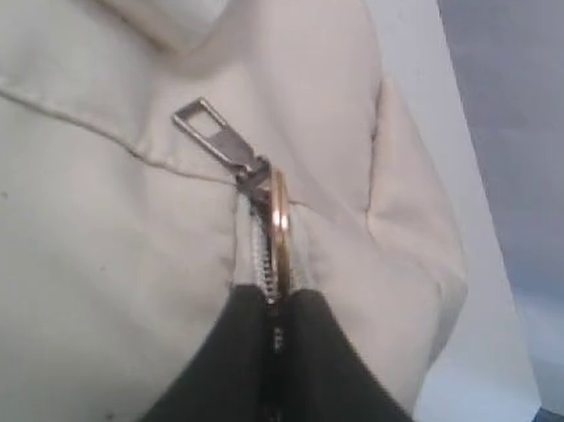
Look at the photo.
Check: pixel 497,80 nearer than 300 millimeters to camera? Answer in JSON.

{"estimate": false}

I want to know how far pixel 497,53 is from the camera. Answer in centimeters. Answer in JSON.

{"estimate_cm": 43.9}

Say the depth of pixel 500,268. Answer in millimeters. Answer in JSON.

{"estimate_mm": 494}

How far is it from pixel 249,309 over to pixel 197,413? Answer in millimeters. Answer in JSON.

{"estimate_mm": 30}

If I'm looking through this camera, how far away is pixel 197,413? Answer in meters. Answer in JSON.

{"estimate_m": 0.078}

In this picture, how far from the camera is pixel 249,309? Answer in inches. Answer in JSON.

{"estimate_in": 4.2}

